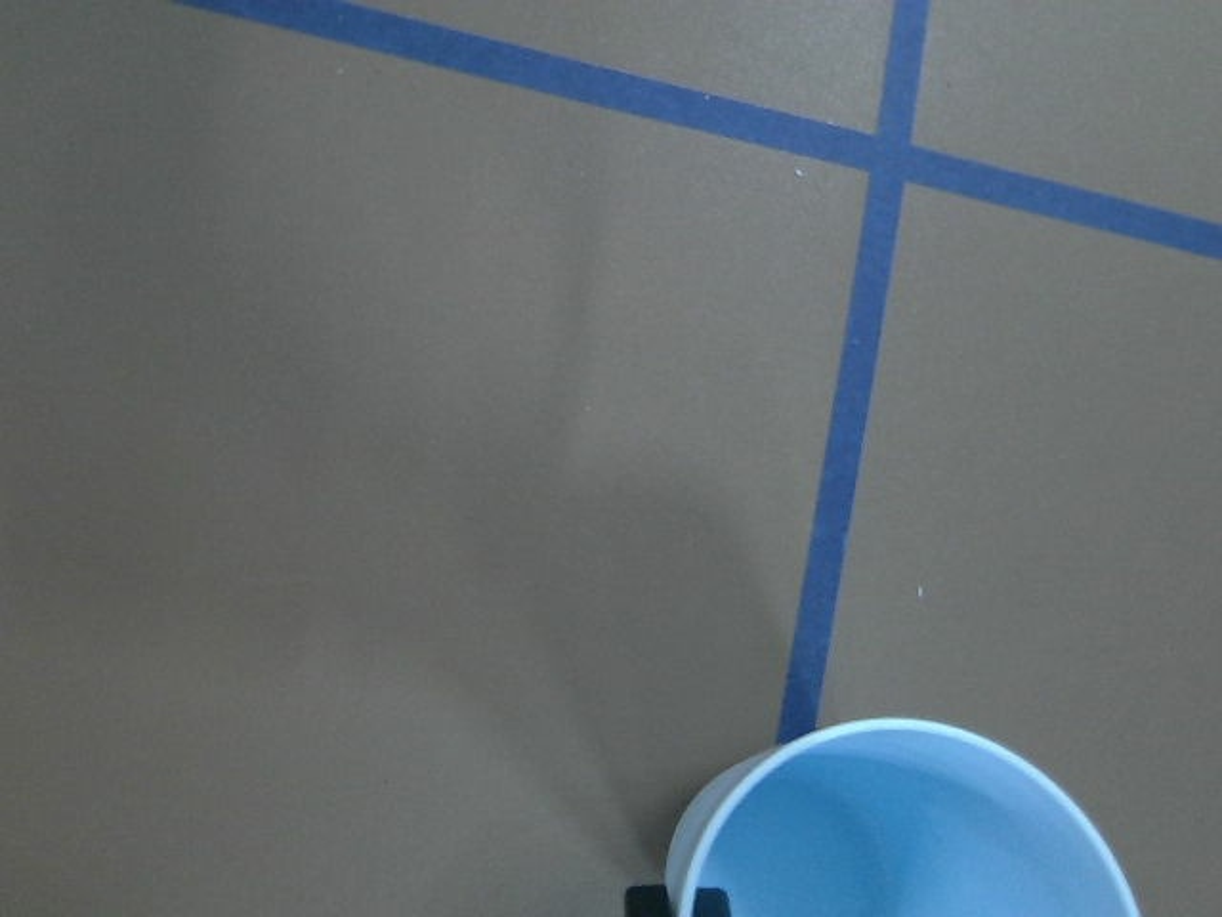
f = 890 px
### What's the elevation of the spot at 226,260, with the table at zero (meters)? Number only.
0.000

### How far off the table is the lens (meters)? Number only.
0.220

